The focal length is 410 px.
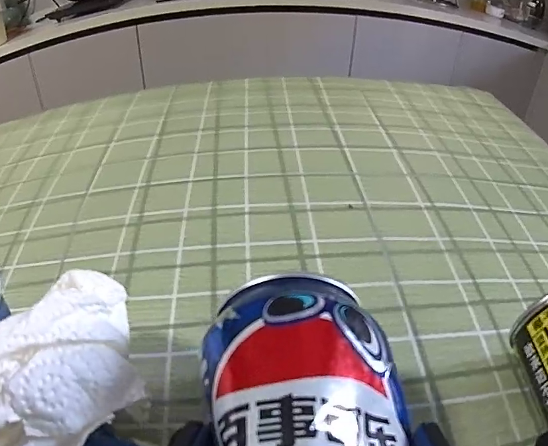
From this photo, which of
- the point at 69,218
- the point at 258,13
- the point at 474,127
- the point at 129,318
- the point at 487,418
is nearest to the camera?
the point at 487,418

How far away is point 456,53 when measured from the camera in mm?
1412

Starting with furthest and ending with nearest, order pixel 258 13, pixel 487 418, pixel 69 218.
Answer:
pixel 258 13 > pixel 69 218 > pixel 487 418

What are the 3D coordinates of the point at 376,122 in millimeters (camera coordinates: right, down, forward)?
(85, -90, 337)

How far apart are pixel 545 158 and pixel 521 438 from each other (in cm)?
29.5

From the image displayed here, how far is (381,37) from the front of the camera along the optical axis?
1.378m

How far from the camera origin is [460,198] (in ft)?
0.842

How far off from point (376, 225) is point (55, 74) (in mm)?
1520

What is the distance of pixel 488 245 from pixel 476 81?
5.196 feet

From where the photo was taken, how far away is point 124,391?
107 millimetres

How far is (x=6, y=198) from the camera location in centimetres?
27.2

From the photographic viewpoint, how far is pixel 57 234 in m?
0.232

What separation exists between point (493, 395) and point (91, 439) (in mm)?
160

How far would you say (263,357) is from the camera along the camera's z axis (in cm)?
10.3

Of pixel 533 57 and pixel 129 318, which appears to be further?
pixel 533 57

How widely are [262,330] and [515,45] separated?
5.868 feet

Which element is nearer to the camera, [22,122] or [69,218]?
[69,218]

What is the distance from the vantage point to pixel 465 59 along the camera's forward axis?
1.428 meters

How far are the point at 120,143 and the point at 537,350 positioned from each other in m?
0.316

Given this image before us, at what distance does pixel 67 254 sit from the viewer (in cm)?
21.7

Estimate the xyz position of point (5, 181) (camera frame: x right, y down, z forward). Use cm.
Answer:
(-22.6, -5.0, 29.1)

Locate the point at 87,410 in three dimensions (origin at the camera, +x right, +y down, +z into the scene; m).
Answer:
(-0.055, 0.050, 0.098)

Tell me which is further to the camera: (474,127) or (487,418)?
(474,127)
